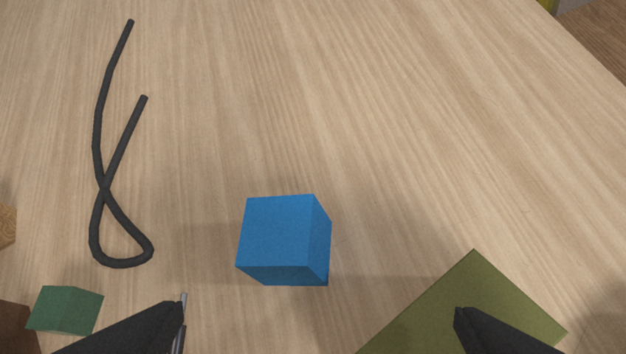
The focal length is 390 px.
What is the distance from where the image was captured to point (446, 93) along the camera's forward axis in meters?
0.246

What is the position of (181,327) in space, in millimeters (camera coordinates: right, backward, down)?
(-72, -214, 83)

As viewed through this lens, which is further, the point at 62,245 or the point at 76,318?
the point at 62,245

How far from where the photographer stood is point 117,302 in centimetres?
24.2

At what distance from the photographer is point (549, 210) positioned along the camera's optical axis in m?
0.193

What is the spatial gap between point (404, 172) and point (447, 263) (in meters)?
0.057

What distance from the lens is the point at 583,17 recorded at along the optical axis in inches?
51.60

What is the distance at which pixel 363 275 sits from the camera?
20.5 cm

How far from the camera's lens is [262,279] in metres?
0.206

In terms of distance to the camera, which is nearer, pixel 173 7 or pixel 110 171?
pixel 110 171

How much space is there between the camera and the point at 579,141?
0.675 feet

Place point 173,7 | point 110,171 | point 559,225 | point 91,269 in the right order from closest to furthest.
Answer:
point 559,225 → point 91,269 → point 110,171 → point 173,7

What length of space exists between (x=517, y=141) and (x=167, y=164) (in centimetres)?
23.1

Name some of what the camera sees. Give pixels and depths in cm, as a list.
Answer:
- block (285,241): 18.7 cm
- plug (181,334): 21.3 cm

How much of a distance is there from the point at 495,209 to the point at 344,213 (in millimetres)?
80

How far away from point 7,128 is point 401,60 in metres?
0.372

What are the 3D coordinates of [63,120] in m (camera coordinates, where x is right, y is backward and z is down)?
(-0.226, -0.355, -0.051)

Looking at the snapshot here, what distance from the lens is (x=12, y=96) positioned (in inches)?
15.89
